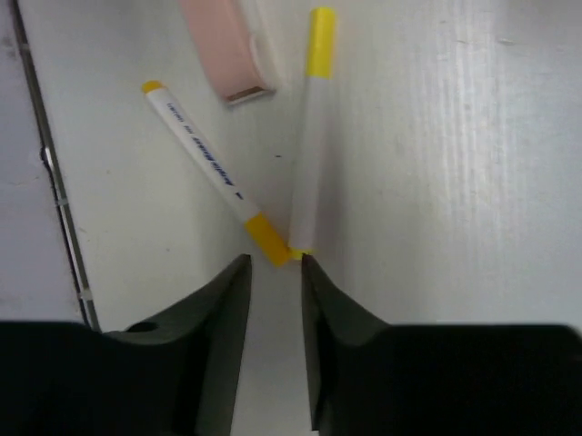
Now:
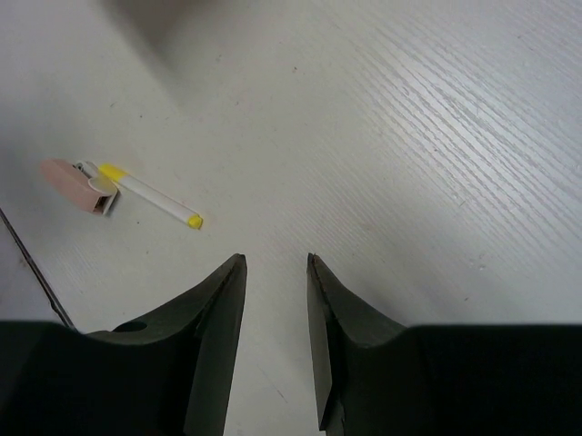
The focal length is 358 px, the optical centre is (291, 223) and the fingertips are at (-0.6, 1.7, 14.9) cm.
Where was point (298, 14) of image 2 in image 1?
out of view
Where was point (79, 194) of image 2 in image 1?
[227, 61]
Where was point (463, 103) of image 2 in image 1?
out of view
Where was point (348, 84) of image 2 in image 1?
out of view
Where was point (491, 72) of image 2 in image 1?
out of view
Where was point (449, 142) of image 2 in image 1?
out of view
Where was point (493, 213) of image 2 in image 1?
out of view
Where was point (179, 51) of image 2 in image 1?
out of view
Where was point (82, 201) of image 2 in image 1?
[220, 71]
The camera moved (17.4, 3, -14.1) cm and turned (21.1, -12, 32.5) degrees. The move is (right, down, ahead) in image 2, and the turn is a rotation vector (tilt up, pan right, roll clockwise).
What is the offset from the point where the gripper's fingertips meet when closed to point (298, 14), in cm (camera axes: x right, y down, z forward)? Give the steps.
In image 1: out of view, so can't triangulate
Estimated depth ≈ 26.0 cm
Right of the camera ≈ 0.6 cm
Down from the camera ≈ -15.4 cm
From the fingertips = (right, down, depth) - fingertips = (0.6, -15.4, 26.0) - (-0.6, 1.7, 14.9) = (1.2, -17.1, 11.1) cm
Between the fingers? no
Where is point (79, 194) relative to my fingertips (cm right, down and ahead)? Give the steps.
In image 1: (227, 61)
Lens distortion: small
Without the rotation = (227, 61) rotated by (-21.1, 12, -32.5) degrees = (267, 232)
Shift in x = 267 - 79 = 188 px
Pixels from centre = 267 - 291 = -24 px
Depth = (focal length × move right - pixels from centre × move ahead) / shift = (358 × 17.4 - (-24) × (-14.1)) / 188 = (6229.2 - 338.4) / 188 = 5890.8 / 188 = 31.3 cm
Right of the camera ≈ -18.8 cm
Down from the camera ≈ -2.5 cm
From the fingertips = (right, down, depth) - fingertips = (-18.8, -2.5, 31.3) - (-0.6, 1.7, 14.9) = (-18.2, -4.2, 16.4) cm
Between the fingers? no
